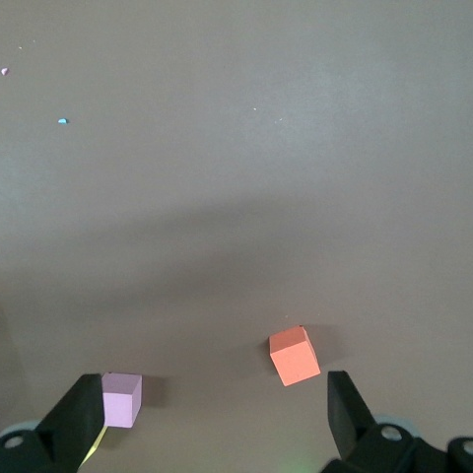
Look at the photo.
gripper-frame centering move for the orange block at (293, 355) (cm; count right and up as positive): (9, -16)
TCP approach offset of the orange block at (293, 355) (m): 0.40
